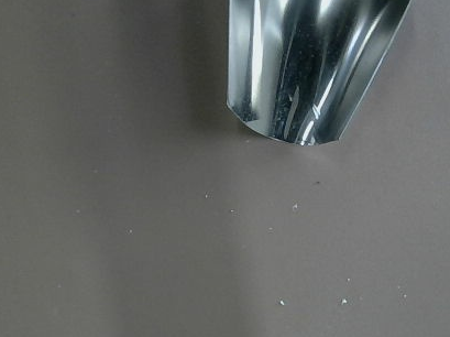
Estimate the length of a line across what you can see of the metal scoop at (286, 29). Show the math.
Physical span ≈ 9.1 cm
Opposite edges: (227, 29), (395, 31)
Apparent span = √((395 − 227)² + (31 − 29)²) = 168 px
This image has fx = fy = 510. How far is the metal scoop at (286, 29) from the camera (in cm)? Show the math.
Distance = focal length × physical span ÷ apparent span = 510 × 9.1 ÷ 168 = 27.6 cm
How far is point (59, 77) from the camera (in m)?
0.32
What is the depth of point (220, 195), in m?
0.32
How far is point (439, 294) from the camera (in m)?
0.32
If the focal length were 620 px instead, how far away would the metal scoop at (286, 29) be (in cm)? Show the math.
Distance = focal length × physical span ÷ apparent span = 620 × 9.1 ÷ 168 = 33.6 cm
